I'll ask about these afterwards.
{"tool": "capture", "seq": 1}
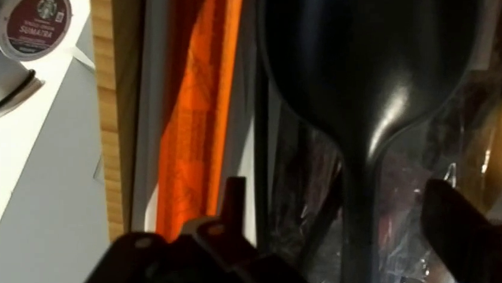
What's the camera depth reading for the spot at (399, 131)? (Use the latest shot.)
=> 15.5 centimeters
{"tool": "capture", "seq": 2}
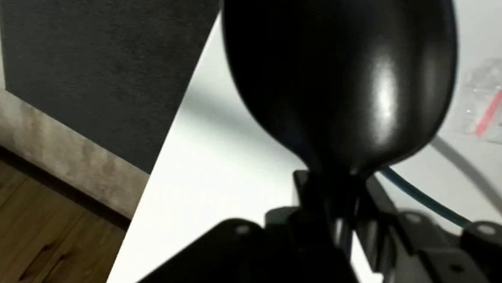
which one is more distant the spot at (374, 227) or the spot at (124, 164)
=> The spot at (124, 164)
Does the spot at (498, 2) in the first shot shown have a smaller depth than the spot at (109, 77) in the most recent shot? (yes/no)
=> Yes
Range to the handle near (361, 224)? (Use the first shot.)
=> 18.0 centimeters
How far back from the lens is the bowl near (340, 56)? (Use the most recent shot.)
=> 13.9 centimeters
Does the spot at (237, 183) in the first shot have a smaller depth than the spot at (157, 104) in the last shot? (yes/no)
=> Yes
